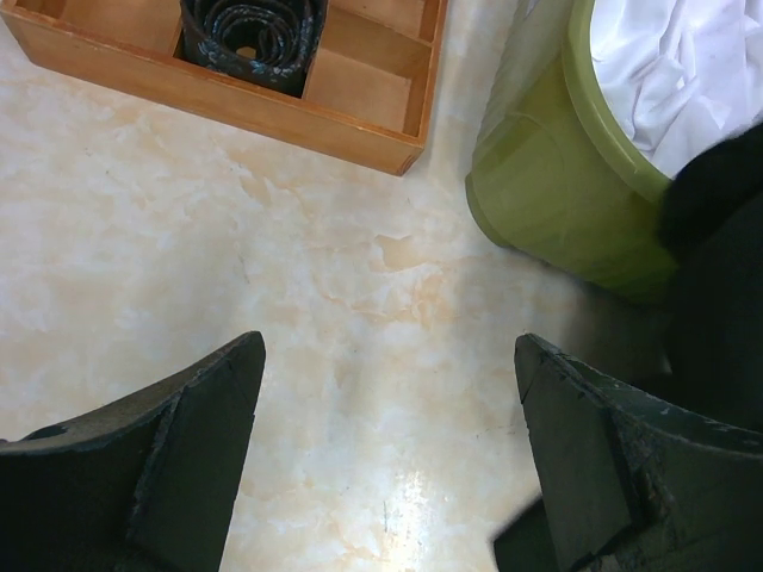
the wooden tray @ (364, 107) observed depth ... 37.0 centimeters
the olive-green container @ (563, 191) L/R of the gripper ... right
the wooden tray left or right of hand ... left
the olive-green container range from camera ... 27.6 centimeters
